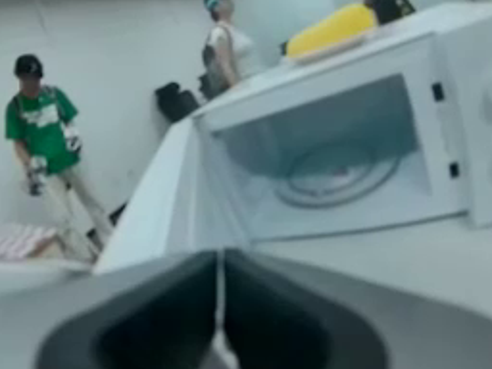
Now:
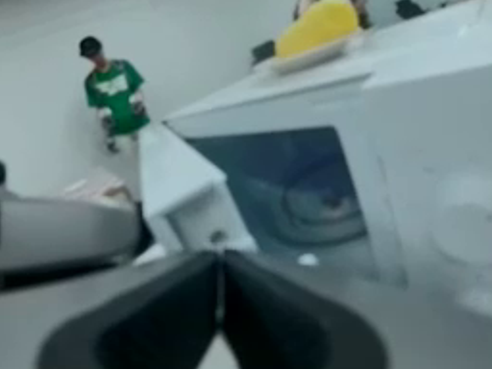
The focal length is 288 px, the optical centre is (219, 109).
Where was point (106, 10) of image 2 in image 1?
[3, 48]
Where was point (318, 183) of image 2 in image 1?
[318, 165]
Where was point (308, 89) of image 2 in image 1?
[380, 51]
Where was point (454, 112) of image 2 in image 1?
[481, 40]
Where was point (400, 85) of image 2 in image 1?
[456, 31]
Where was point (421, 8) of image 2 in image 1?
hidden
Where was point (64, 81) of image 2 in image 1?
out of view
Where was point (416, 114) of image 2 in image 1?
[465, 44]
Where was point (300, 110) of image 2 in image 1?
[374, 67]
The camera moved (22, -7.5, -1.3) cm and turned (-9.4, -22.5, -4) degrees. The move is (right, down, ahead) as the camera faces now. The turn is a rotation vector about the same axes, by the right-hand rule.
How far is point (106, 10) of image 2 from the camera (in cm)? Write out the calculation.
Same point in image 1: (3, 48)
Lens distortion: too large to triangulate
Depth by eye ≈ 307.6 cm
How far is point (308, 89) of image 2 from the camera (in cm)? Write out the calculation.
Same point in image 1: (380, 51)
Lens distortion: too large to triangulate
Depth by eye ≈ 20.5 cm
